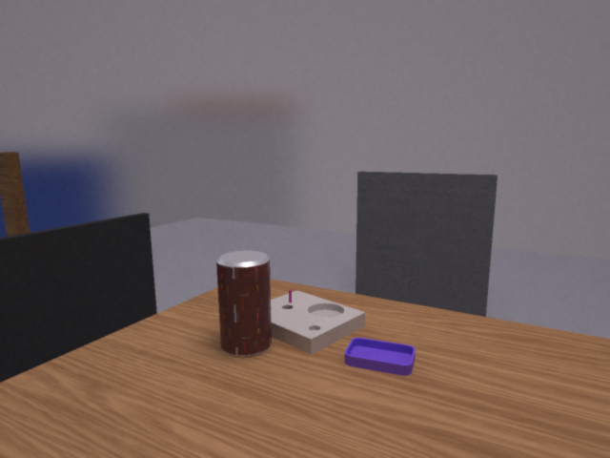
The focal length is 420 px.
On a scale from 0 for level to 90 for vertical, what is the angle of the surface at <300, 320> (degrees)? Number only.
0
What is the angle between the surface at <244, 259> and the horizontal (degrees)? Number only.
1
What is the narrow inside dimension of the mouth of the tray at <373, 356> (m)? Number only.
0.048
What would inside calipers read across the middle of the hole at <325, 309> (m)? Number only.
0.054
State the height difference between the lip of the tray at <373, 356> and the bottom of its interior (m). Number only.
0.011
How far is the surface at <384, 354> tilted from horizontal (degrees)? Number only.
2
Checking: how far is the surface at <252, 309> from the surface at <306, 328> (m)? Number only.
0.086
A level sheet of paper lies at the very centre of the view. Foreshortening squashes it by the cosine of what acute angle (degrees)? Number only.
79
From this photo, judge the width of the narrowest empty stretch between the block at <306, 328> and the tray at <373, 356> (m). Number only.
0.027
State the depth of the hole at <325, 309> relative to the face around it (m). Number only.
0.011
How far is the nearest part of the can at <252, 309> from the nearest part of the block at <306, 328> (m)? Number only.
0.008
